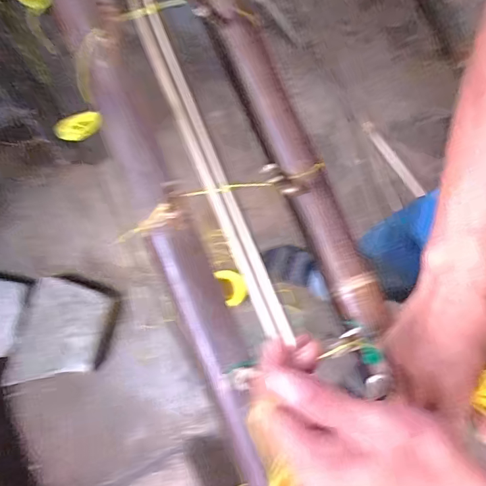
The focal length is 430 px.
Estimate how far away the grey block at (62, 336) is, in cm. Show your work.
Endpoints: (68, 273), (34, 380)
True span ≈ 30.6 cm
Apparent span = √((68 − 34)² + (380 − 273)²) = 112 px
Depth = focal length × true span ÷ apparent span = 430 × 30.6 ÷ 112 = 117.5 cm
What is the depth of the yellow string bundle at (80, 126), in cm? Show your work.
Endpoints: (55, 134), (101, 118)
True span ≈ 5.8 cm
Apparent span = √((101 − 55)² + (134 − 118)²) = 49 px
Depth = focal length × true span ÷ apparent span = 430 × 5.8 ÷ 49 = 50.9 cm
